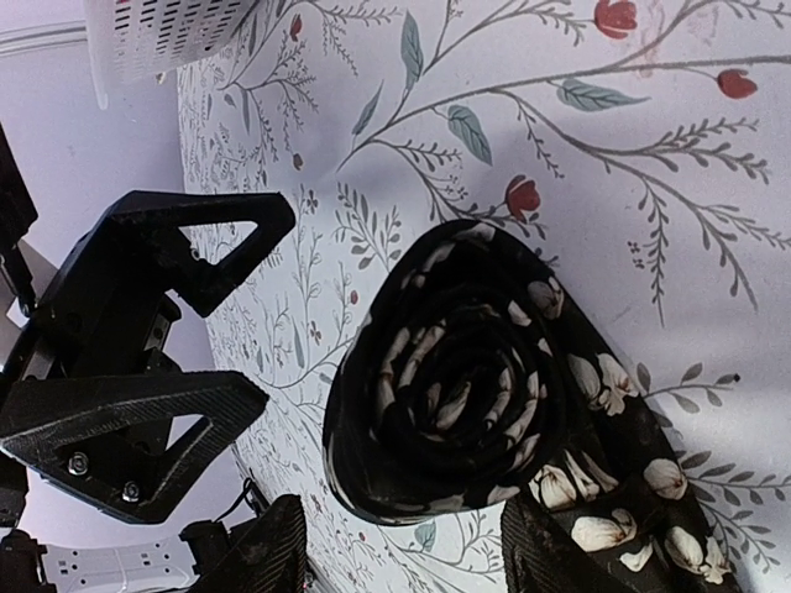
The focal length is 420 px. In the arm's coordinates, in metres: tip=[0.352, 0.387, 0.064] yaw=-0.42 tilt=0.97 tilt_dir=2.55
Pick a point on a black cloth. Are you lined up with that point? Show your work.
Black cloth: pixel (478, 394)
Where the gripper would land if it went straight down: (534, 434)
Offset right in the image ≈ 0.000 m
Offset up in the image ≈ 0.024 m
Image right, in the arm's axes = (cos(yaw), sin(yaw)) = (cos(-0.42), sin(-0.42)) = (0.913, -0.408)
Image up, in the arm's axes = (-sin(yaw), cos(yaw)) = (0.408, 0.913)
Move = offset right · image right + offset up · image up = 0.000 · (0.913, -0.408) + 0.024 · (0.408, 0.913) = (0.010, 0.022) m
New position = tip + move = (0.352, 0.387) + (0.010, 0.022) = (0.362, 0.409) m
Distance to move = √(0.010² + 0.022²) = 0.024 m
Lined up (within 0.02 m)? 0.024 ≥ 0.02, so no
